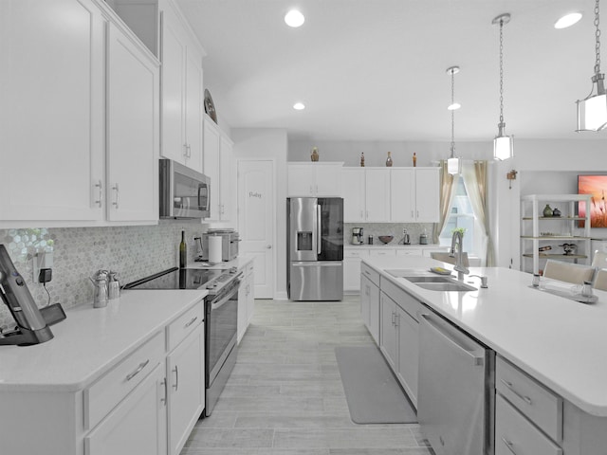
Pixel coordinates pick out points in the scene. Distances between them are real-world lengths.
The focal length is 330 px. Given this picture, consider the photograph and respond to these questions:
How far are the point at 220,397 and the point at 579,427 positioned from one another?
220 cm

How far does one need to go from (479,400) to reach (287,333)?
2.73 metres

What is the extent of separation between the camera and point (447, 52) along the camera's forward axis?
119 inches

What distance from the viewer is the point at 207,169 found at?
3096 mm

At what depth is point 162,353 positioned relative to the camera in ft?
4.90

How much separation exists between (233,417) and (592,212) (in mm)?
7331

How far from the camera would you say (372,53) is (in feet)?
10.0

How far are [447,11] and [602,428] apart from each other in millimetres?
2678

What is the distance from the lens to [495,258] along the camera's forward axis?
6195 mm

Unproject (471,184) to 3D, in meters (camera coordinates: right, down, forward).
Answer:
(3.25, -0.83, 6.30)

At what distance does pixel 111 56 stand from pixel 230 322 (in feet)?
6.56

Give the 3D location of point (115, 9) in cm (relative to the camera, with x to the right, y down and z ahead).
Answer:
(-119, -139, 207)

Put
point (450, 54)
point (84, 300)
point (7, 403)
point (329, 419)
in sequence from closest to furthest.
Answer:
1. point (7, 403)
2. point (84, 300)
3. point (329, 419)
4. point (450, 54)

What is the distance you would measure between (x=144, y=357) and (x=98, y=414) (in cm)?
30

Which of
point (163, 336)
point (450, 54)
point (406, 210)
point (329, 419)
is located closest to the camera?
point (163, 336)

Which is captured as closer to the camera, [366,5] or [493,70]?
[366,5]

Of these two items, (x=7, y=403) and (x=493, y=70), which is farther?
(x=493, y=70)

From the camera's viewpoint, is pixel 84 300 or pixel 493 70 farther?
pixel 493 70

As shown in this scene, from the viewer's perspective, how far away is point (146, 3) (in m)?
2.08

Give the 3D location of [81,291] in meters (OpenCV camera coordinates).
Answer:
(-1.21, 0.35, 1.78)

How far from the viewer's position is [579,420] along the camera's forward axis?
2.97 feet

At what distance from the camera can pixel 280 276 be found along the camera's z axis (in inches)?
215

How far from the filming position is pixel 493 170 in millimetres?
6238
